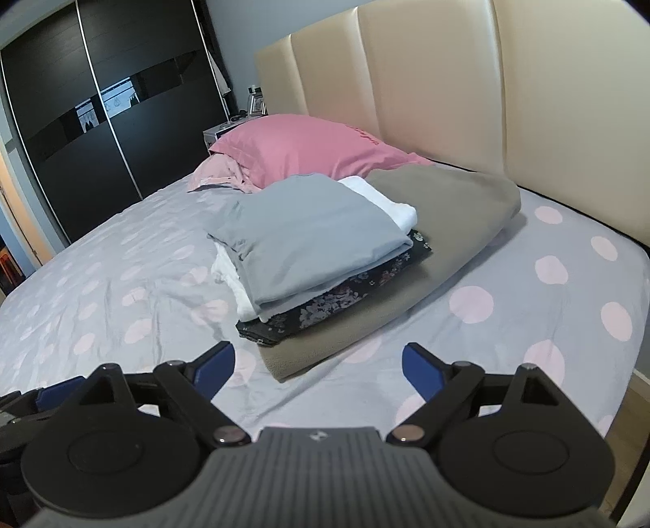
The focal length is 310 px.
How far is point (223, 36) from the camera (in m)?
1.734
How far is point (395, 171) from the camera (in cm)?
61.4
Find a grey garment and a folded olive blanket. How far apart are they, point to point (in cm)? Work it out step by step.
Grey garment: pixel (313, 240), depth ≈ 38.5 cm
Folded olive blanket: pixel (447, 211), depth ≈ 47.6 cm
Offset in the image plane ≈ 23.2 cm
Depth offset = 47.6 - 38.5 = 9.1 cm
Distance = sqrt(offset in the image plane^2 + depth offset^2) = sqrt(23.2^2 + 9.1^2) = 24.9 cm
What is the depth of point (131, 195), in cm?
206.0
